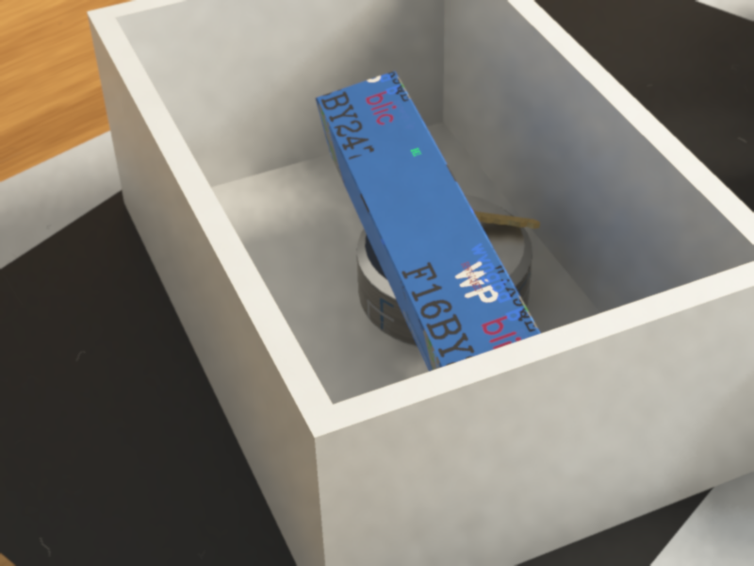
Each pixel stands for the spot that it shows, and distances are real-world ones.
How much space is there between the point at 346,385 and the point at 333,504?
0.501ft

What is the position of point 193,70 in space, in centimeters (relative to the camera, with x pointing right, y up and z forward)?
(-9.4, 10.9, 67.5)

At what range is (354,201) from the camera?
631 millimetres

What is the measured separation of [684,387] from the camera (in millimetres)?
512

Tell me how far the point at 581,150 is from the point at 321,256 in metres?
0.150

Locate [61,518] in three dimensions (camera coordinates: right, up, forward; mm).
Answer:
(-135, -101, 566)

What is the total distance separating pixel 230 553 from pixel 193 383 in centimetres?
10.1

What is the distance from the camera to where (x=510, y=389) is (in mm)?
466

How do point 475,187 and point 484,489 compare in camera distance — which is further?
point 475,187

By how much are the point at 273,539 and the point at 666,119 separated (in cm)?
36.4

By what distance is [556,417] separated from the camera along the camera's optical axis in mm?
489

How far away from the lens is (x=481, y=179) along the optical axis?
0.727 metres

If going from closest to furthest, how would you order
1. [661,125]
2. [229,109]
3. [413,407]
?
1. [413,407]
2. [661,125]
3. [229,109]

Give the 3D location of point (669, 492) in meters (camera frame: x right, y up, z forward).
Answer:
(0.124, -0.089, 0.558)

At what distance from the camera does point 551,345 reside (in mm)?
467

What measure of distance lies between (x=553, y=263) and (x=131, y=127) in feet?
0.730

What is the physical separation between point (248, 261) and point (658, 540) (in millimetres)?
208

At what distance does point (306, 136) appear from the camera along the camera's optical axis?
73.3 cm

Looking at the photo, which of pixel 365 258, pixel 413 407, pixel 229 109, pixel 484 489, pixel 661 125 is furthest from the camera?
pixel 229 109

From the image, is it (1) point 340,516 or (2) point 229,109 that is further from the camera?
(2) point 229,109

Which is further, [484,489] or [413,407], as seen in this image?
[484,489]

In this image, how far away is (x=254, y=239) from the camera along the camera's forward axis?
69.4 cm

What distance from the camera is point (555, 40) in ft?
2.015
